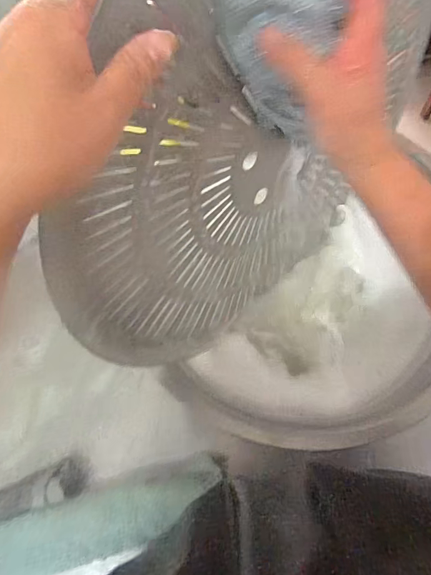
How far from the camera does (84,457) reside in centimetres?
60.2

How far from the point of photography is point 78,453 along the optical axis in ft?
1.985

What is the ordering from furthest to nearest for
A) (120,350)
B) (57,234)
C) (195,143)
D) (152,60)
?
(120,350) → (195,143) → (57,234) → (152,60)

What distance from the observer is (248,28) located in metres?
0.240

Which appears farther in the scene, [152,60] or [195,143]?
[195,143]

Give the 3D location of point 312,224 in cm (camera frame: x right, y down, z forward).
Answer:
(15.0, -9.7, 57.9)

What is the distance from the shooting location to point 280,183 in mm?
452

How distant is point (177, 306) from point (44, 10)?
0.312 m

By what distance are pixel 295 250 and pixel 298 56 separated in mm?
357

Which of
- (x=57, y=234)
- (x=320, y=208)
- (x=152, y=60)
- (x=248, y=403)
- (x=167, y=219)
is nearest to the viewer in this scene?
(x=152, y=60)

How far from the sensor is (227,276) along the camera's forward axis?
490 millimetres

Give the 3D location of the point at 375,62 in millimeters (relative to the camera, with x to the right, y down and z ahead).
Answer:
(105, -148, 230)

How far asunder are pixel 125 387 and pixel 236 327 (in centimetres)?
20.0

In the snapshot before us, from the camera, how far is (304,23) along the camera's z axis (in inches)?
8.95

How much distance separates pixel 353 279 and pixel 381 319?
71 millimetres

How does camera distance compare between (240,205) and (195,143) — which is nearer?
(195,143)

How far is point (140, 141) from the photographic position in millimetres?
268

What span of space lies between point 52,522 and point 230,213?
444 millimetres

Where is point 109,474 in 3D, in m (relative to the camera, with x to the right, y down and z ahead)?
(-0.135, 0.244, 0.588)

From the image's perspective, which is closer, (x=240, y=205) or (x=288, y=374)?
(x=240, y=205)

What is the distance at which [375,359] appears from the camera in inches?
21.32

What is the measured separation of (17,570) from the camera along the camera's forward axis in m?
0.549

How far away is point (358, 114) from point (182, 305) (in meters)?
0.275
